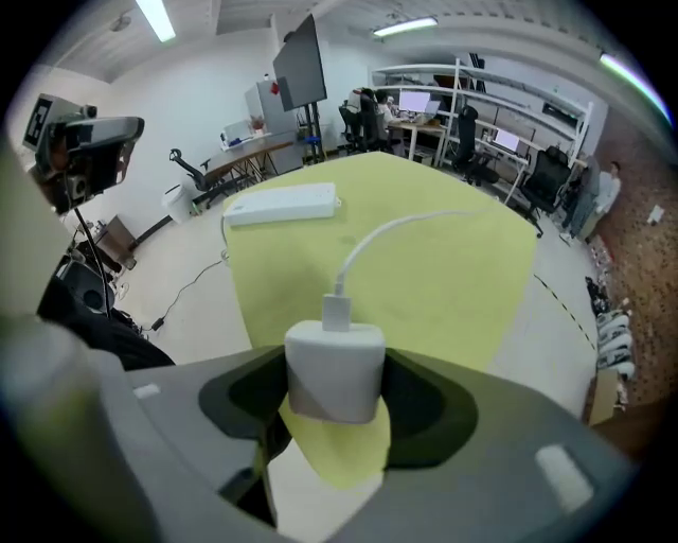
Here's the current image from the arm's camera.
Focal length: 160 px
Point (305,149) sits 95.2 in from the camera.
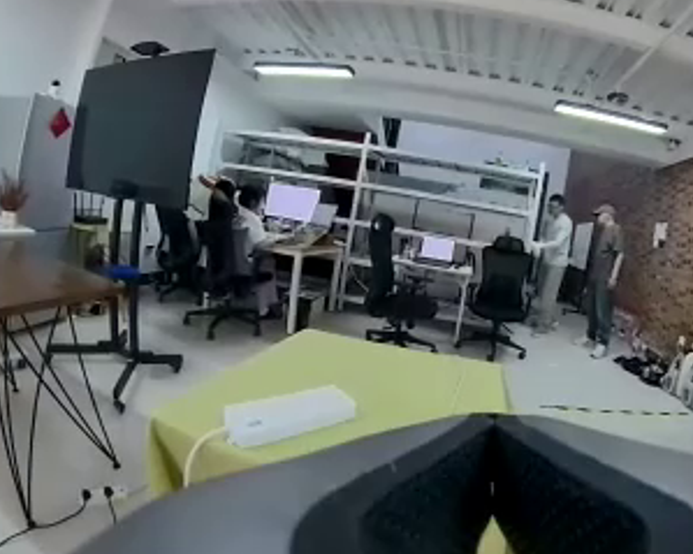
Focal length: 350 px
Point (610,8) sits 59.3 in from the camera.
